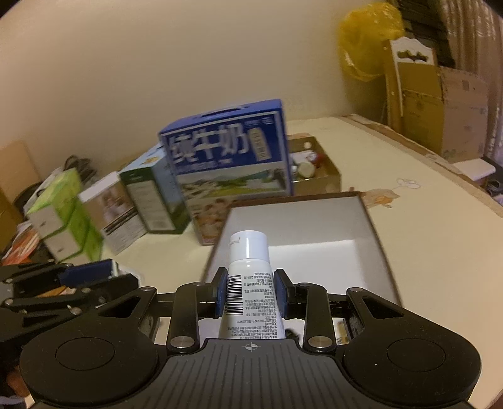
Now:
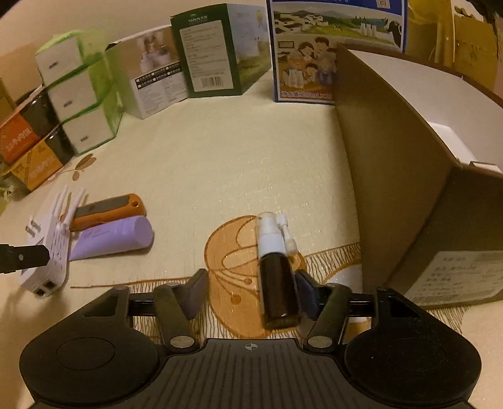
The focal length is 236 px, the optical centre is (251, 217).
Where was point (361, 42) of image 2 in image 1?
[251, 195]
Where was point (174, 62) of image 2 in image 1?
[129, 209]
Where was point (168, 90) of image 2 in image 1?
[130, 230]
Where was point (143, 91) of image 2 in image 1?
[111, 236]
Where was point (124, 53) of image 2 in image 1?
[91, 210]
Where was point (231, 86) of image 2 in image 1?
[173, 228]
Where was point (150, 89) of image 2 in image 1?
[116, 233]
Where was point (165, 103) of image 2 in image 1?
[130, 241]
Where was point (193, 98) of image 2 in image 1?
[150, 234]
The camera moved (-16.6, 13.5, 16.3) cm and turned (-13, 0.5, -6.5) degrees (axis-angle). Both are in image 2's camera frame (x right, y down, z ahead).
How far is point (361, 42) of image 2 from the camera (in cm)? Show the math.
Same point in image 1: (251, 195)
Lens distortion: too large to triangulate
Depth by eye ≈ 26.1 cm
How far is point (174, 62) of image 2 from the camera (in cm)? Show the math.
Same point in image 1: (129, 209)
Lens distortion: too large to triangulate
Depth by eye ≈ 40.0 cm
